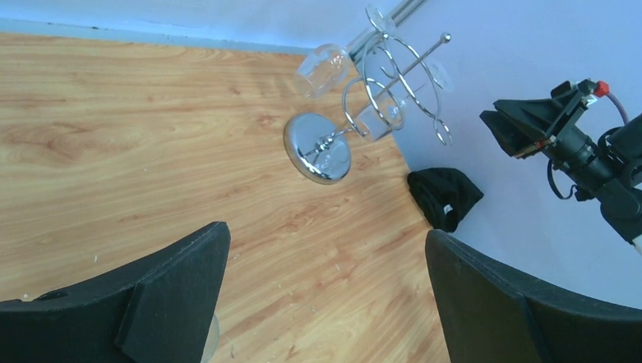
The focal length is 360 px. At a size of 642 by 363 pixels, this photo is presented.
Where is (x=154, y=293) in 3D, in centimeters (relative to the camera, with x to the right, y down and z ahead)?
(-4.1, 2.8, 8.7)

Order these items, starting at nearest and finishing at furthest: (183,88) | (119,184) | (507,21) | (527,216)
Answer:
(119,184) < (183,88) < (507,21) < (527,216)

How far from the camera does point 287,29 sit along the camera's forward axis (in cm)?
73.0

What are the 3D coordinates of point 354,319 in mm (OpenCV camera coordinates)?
(54, 222, 563)

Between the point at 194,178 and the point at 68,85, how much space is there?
0.186 m

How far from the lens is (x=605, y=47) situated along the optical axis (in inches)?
24.83

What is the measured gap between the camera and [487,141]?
31.53 inches

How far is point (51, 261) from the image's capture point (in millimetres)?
356

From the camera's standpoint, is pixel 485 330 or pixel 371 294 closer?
pixel 485 330

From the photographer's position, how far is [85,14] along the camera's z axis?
483 mm

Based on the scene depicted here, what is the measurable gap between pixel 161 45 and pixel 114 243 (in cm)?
32.3

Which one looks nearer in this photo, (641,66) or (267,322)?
(267,322)

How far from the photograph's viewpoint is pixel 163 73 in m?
0.537

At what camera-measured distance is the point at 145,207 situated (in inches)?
17.21

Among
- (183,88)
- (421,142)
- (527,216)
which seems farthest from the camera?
(421,142)

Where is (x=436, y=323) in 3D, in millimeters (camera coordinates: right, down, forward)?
(227, 279, 683)

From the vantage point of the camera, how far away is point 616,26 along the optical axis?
2.022 feet

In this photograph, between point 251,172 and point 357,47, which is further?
point 357,47

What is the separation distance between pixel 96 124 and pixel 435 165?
727 mm

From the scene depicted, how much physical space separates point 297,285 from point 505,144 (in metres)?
0.381

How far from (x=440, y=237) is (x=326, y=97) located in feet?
2.232

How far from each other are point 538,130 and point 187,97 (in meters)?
0.512

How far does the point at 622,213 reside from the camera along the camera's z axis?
0.453m
